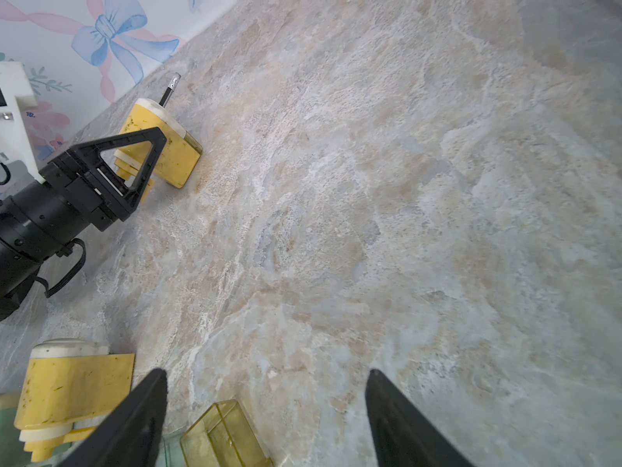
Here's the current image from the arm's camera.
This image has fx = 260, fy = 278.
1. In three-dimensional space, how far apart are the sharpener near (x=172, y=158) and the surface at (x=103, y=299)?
Straight line: 0.193 m.
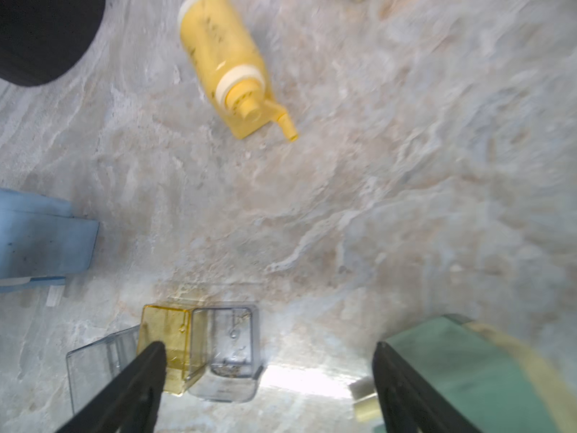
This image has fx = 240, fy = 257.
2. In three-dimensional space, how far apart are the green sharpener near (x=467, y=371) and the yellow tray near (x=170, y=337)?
Straight line: 0.196 m.
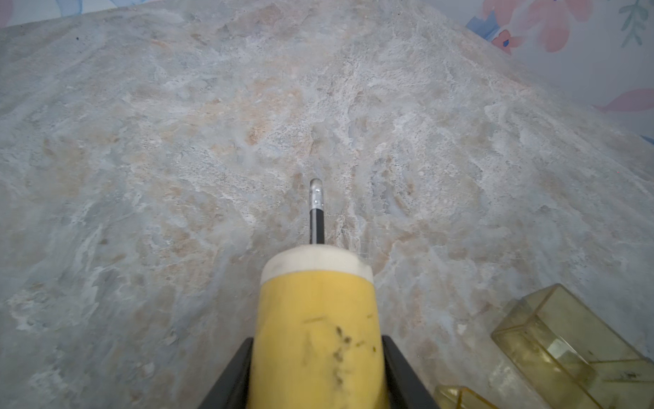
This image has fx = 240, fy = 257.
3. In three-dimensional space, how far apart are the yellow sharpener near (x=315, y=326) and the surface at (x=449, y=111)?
Straight line: 0.283 m.
